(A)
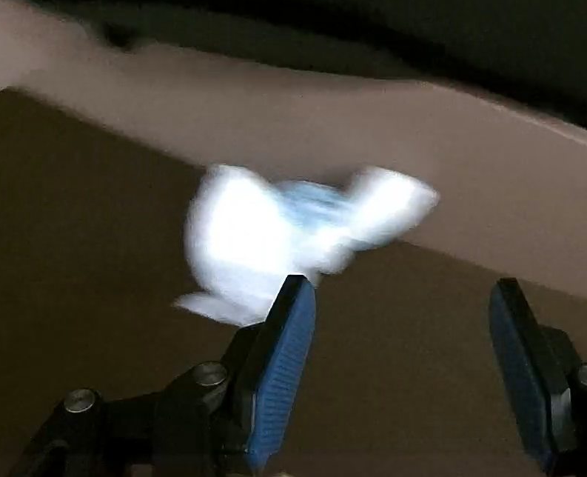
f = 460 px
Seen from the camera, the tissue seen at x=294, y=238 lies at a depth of 9.0 inches.
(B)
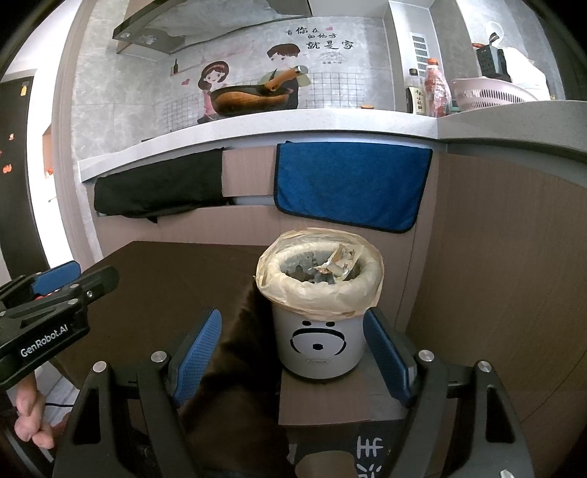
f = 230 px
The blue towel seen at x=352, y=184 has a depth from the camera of 19.7 inches.
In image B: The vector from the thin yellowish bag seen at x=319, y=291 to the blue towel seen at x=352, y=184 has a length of 10.7 inches.
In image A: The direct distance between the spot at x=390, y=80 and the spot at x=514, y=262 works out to 5.8 inches.
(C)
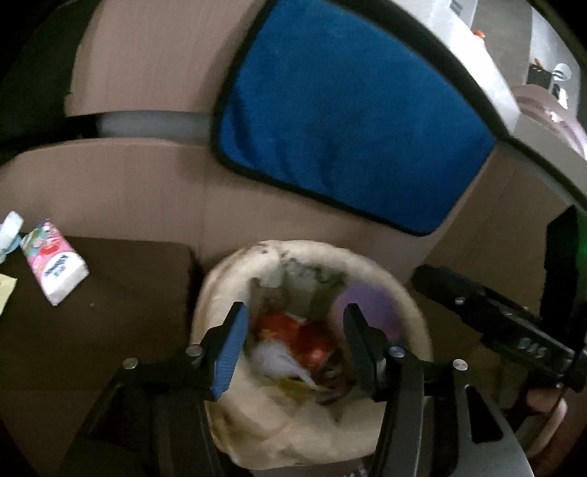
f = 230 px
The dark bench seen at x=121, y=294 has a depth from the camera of 6.2 inches.
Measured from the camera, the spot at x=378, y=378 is 2.5 inches away.
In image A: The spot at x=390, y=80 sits 8.5 inches from the camera.
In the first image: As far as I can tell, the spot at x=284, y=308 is 3.9 inches from the camera.
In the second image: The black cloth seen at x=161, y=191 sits 23.2 inches from the camera.
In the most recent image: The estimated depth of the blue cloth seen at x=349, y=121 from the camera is 6.9 inches.
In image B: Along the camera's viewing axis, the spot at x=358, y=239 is 21.2 inches out.
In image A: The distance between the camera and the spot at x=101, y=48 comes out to 11.0 inches.
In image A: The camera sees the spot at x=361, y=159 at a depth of 10.3 inches.
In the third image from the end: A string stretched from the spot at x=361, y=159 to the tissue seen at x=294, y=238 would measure 2.7 inches.
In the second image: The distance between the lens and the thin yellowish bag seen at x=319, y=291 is 14.8 inches.
